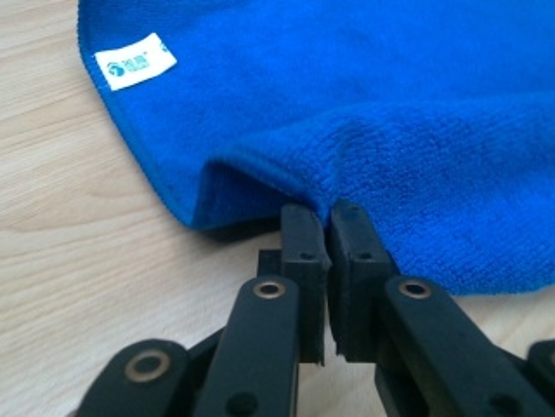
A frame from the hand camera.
(1) From where this photo was taken, how far away is pixel (500,242)?
Solution: 5.0 inches.
(2) Estimate depth: pixel (273,169).
Solution: 4.0 inches.
(3) Compare the depth of pixel (124,204) and pixel (424,379); which is closer to the camera?
Solution: Pixel (424,379).
(4) Note to self: check how much farther pixel (503,52) is from the camera than pixel (229,400).
Solution: 6.7 inches.
(5) depth from camera for pixel (465,39)
Solution: 8.8 inches.
